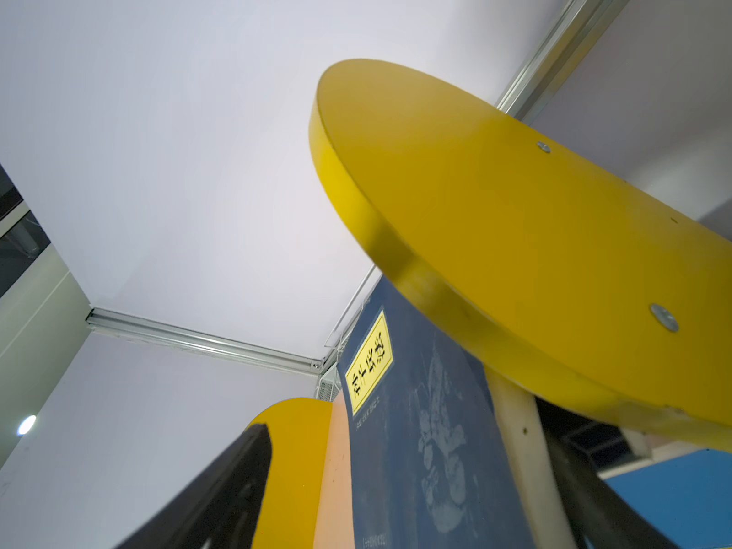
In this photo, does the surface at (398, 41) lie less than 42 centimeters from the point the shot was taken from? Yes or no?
Yes.

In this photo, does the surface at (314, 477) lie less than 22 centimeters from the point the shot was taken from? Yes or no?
No.

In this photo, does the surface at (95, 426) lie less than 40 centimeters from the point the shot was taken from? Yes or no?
No.

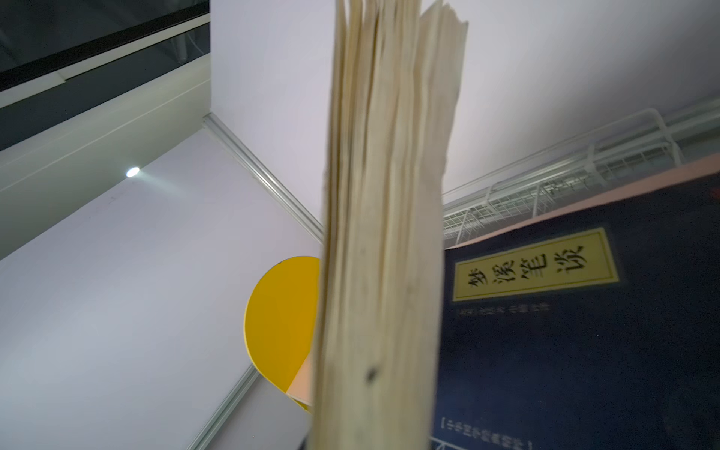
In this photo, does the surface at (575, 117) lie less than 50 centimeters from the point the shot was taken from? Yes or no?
Yes.

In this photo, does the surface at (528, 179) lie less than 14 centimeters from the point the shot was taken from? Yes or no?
No.

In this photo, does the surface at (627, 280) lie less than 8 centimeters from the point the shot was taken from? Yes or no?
No.

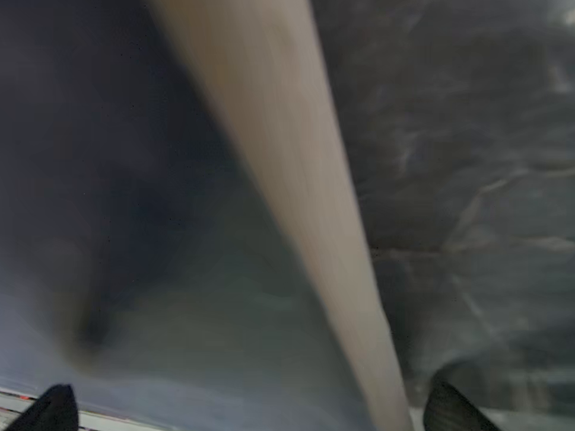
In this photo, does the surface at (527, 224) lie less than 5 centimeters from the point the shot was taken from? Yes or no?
No.

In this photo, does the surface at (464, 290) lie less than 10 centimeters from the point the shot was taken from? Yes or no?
Yes.

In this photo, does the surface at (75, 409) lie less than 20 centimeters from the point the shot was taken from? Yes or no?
Yes.

